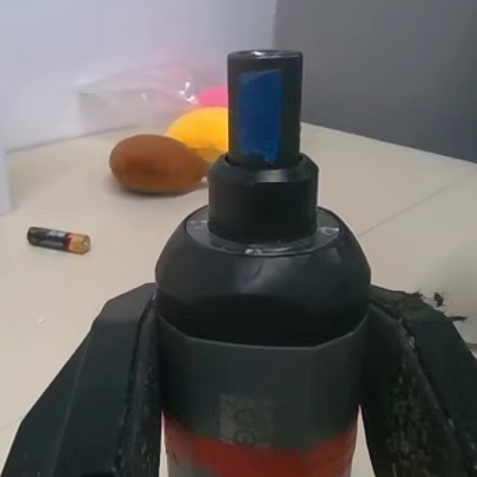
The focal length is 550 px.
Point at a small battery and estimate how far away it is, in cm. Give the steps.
Pixel: (47, 238)
Edges: (26, 235), (90, 245)
Apparent size = √((90 − 26)² + (245 − 235)²) = 65 px
True size ≈ 5.0 cm
Distance from the camera = focal length × true size / apparent size = 550 × 5.0 / 65 = 42.3 cm
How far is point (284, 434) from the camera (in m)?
0.079
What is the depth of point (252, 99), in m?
0.073
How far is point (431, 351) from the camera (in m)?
0.070
